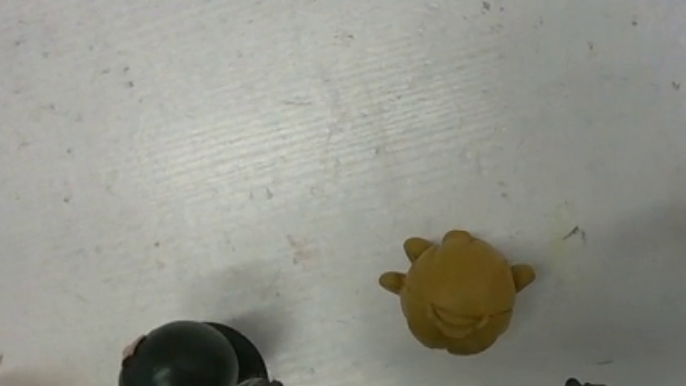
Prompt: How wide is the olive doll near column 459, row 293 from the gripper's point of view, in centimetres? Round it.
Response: Roughly 3 centimetres

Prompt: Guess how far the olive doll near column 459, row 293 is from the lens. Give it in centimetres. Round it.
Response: Roughly 19 centimetres

